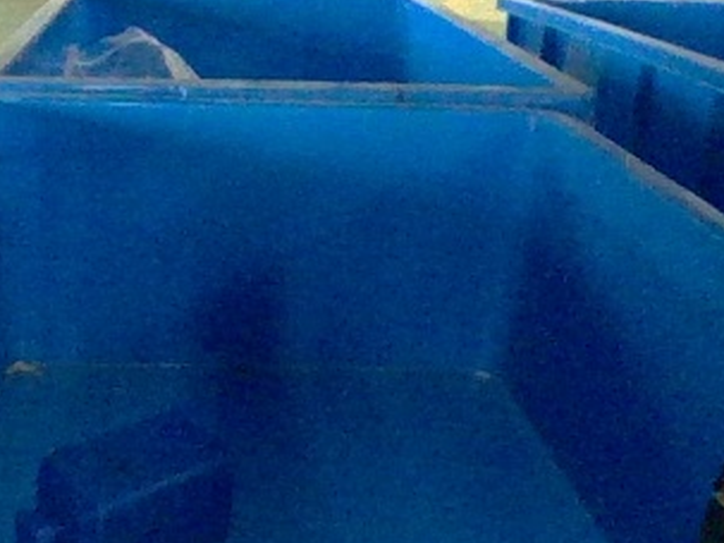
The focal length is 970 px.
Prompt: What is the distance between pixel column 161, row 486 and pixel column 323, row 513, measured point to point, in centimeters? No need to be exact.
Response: ~10 centimeters

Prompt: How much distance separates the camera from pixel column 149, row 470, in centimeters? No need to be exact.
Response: ~38 centimeters

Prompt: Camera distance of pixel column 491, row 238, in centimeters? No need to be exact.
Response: ~54 centimeters

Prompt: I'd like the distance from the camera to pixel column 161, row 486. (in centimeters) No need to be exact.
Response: ~37 centimeters

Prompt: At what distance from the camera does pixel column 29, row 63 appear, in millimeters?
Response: ~602 millimeters

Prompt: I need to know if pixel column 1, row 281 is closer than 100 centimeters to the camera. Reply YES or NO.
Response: YES

